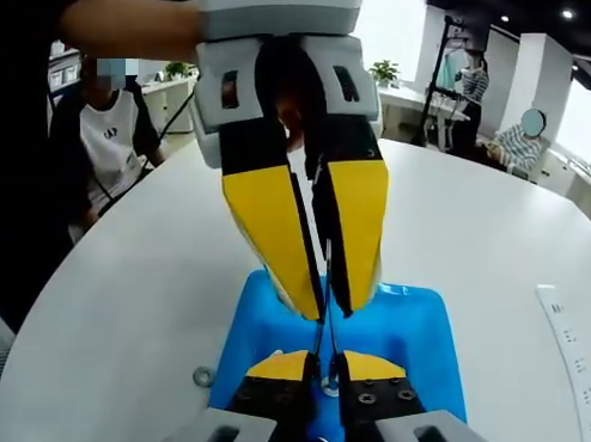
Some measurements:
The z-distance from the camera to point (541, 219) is 34.0 centimeters.
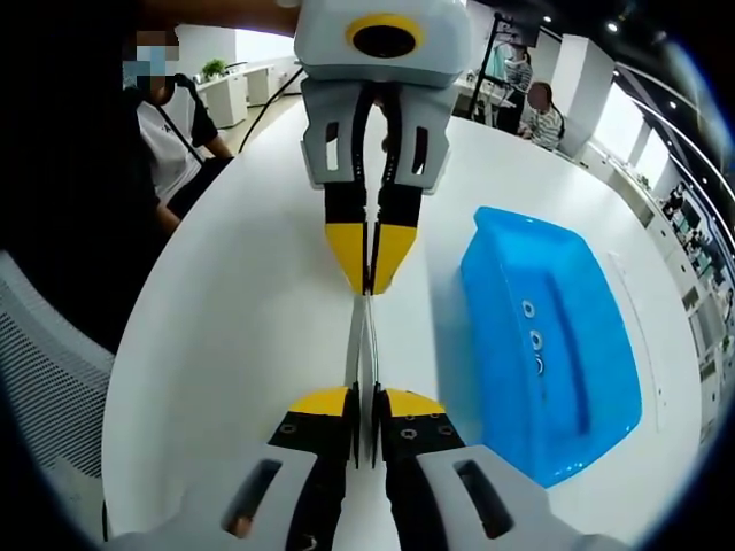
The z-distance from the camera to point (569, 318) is 15.5 centimeters.
